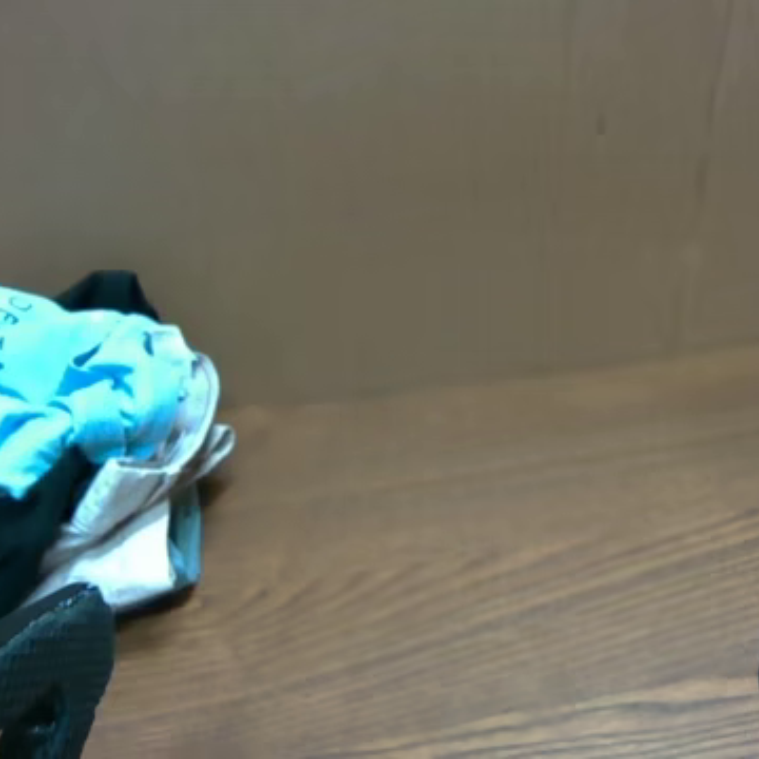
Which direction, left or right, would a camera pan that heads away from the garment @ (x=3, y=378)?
right
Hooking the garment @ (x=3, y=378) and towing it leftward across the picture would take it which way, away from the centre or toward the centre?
away from the centre
